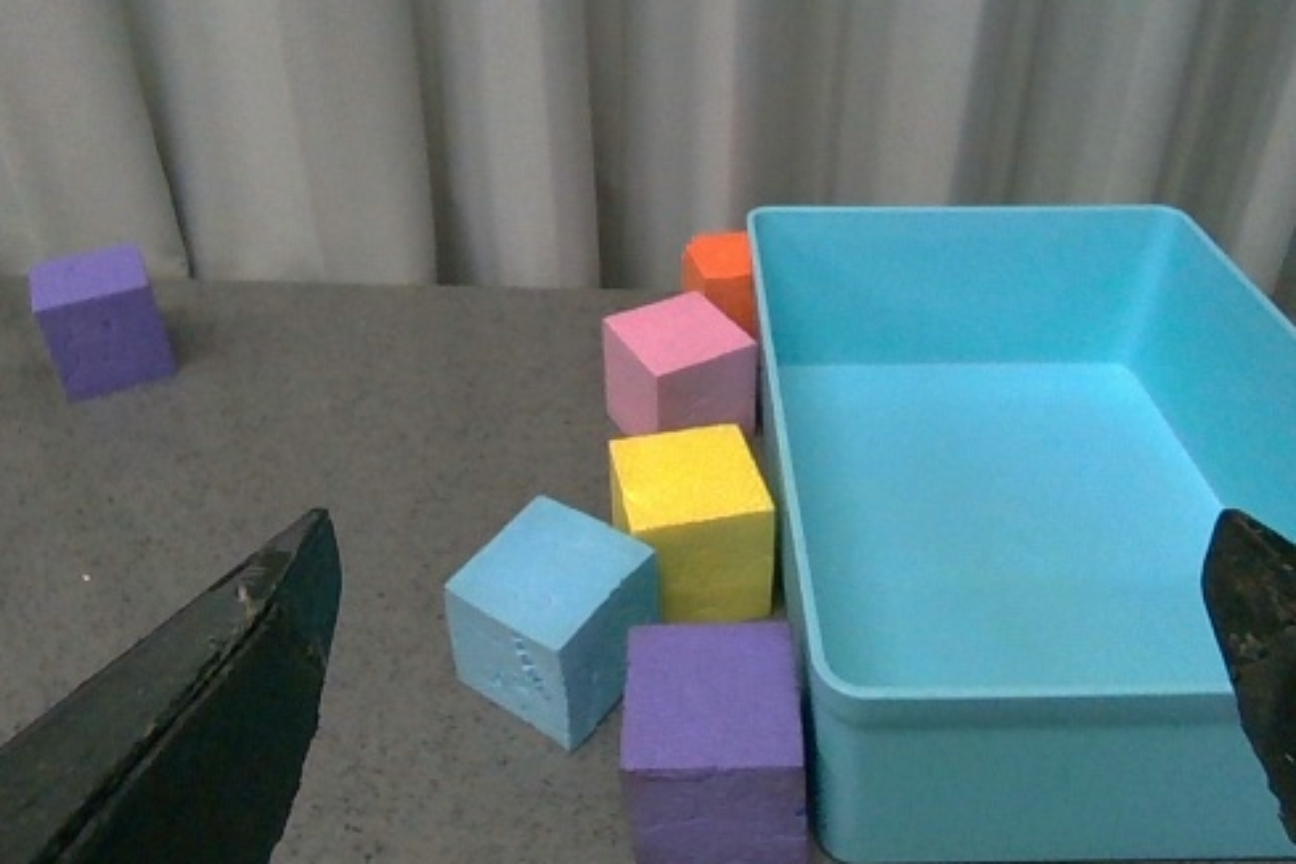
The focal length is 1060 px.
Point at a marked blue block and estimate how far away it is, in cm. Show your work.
Location: (541, 608)
Opposite edges: (494, 701), (607, 525)
Apparent size = sqrt((607 - 494)^2 + (701 - 525)^2) = 209 px
Actual size ≈ 8.2 cm
Depth = focal length * actual size / apparent size = 1060 * 8.2 / 209 = 41.6 cm
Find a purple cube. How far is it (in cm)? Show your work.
Location: (711, 724)
Opposite edges: (620, 755), (800, 747)
Apparent size = sqrt((800 - 620)^2 + (755 - 747)^2) = 180 px
Actual size ≈ 5.8 cm
Depth = focal length * actual size / apparent size = 1060 * 5.8 / 180 = 34.2 cm
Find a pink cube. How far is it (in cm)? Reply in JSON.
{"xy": [677, 361], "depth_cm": 52.4}
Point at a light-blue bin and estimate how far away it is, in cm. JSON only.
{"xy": [1024, 401], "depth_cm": 59.8}
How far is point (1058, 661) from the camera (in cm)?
43.8
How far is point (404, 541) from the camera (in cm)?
50.6
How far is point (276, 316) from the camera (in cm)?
68.6
